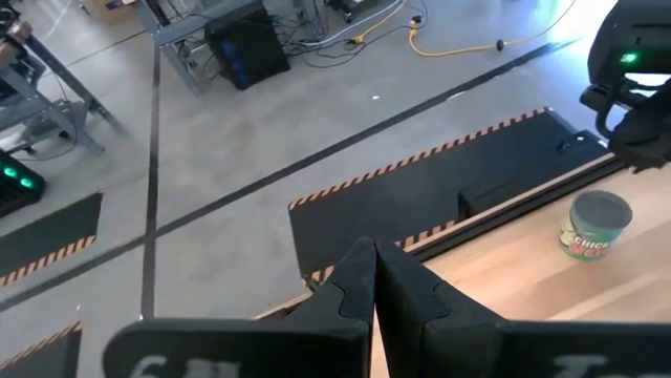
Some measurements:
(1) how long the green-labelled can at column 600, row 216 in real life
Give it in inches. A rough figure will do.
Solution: 4 in.
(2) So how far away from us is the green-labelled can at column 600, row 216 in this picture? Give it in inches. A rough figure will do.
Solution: 17 in.
